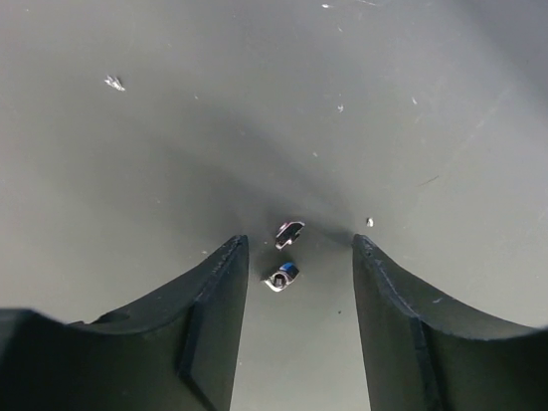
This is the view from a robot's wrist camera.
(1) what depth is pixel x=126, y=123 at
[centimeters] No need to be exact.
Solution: roughly 14 cm
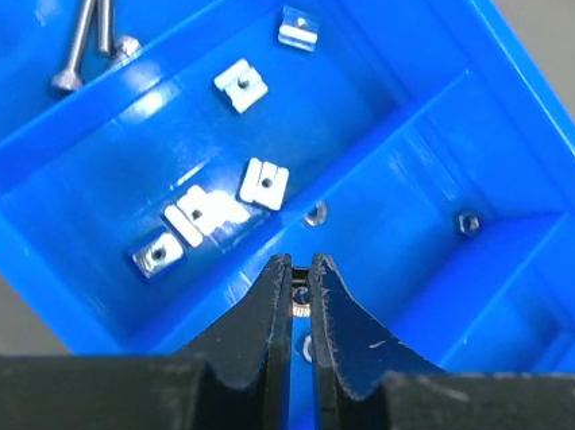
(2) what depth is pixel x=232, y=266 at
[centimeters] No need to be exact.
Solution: roughly 21 cm
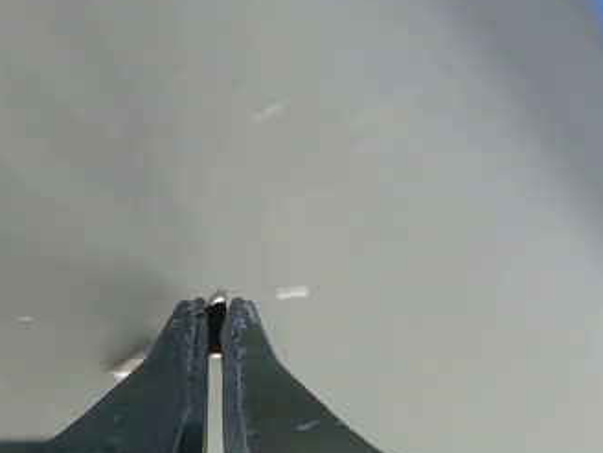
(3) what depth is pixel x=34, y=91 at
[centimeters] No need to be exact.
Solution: roughly 15 cm
